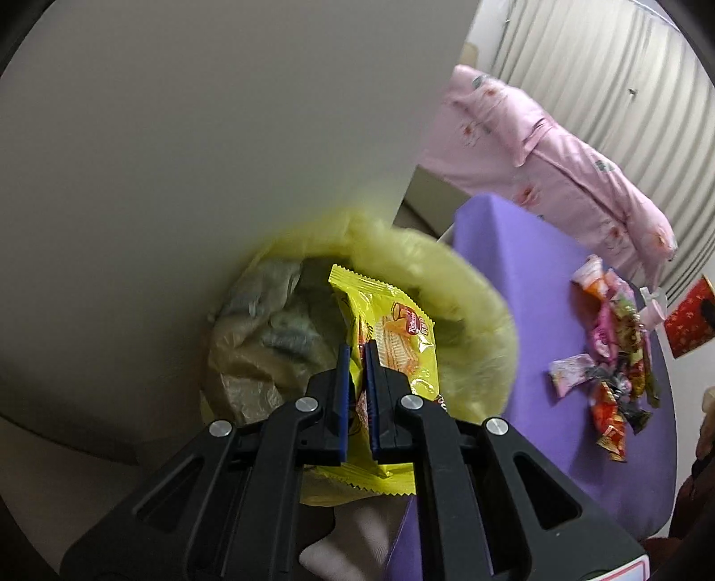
distance pixel [209, 301] and pixel [470, 354]
Report lengths in cm. Just the number.
Answer:
22.1
Pixel [209, 301] is how far from the camera in cm? Just the number.
Answer:
22.2
What depth would a depth sensor at the camera report for pixel [268, 355] in cm? Just the number.
Answer:
17.5
Distance from camera to pixel [496, 259] minus distance to pixel [268, 405]: what is it in cm? Just the number.
Answer:
17.7
Find the distance between pixel [470, 354] and the camera. Report lengths in cm. Just the number.
Answer:
18.3
What depth would a depth sensor at the camera report for pixel [251, 222] in cm? Just the number.
Answer:
18.7
How far apart, point to point, are pixel [268, 355] and pixel [344, 220] in cm? Just the number.
Answer:
12.2
Tell me the distance between the camera and pixel [344, 220]. Report lengths in cm. Just the number.
Answer:
22.2
